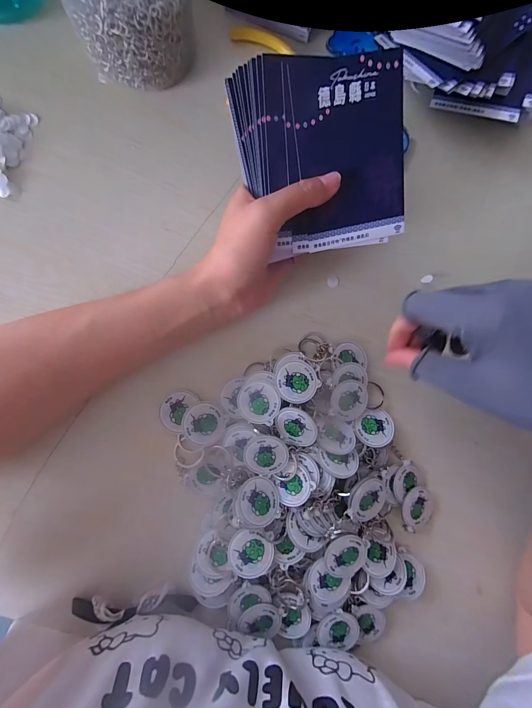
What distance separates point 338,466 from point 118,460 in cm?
17.0

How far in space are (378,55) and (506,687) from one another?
0.43 metres

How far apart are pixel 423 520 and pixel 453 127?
1.157ft

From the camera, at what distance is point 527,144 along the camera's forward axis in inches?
12.14

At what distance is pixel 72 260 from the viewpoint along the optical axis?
0.794 feet

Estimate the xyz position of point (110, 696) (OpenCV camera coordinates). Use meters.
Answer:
(-0.080, 0.177, 0.162)

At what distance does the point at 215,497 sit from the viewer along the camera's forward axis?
9.49 inches

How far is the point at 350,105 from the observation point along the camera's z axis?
0.20 m

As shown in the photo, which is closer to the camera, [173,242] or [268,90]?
[268,90]

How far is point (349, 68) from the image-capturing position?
190 mm

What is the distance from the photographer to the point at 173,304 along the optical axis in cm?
20.8

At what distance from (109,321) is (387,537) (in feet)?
0.86

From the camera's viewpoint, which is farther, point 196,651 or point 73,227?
point 73,227

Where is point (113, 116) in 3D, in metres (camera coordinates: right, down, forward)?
(-0.122, -0.190, 0.251)

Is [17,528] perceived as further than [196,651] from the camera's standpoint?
Yes

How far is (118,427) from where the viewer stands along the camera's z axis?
245mm

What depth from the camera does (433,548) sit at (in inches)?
10.77

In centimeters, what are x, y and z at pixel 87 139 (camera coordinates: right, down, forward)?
(-14.2, -17.0, 24.9)

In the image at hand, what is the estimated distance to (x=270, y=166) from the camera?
0.665 feet

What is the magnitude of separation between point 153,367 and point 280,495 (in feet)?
0.45

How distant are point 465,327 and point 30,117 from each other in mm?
342
